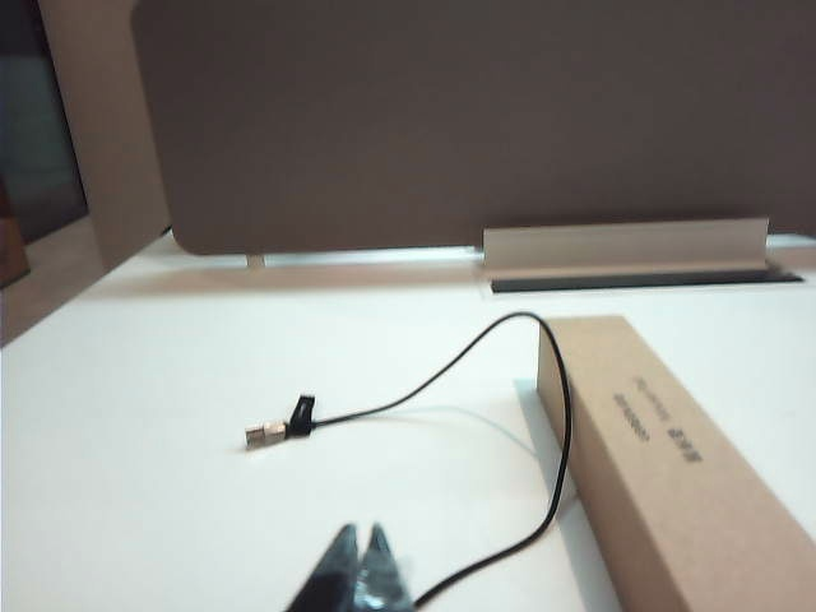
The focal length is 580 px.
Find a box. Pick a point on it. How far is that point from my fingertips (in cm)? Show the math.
Where the fingertips would meet: at (362, 539), depth ≈ 9.5 cm
Box: at (695, 536), depth ≈ 24.5 cm
Forward = object depth − fingertip depth = 24.5 − 9.5 = 15.0 cm
Right of the fingertips ≈ 12.6 cm
Down from the fingertips ≈ 5.8 cm
Total distance = √(forward² + right² + down²) = √(15.0² + 12.6² + 5.8²) = 20.4 cm
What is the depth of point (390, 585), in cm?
8.7
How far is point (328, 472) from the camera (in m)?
0.395
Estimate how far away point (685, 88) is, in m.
0.719
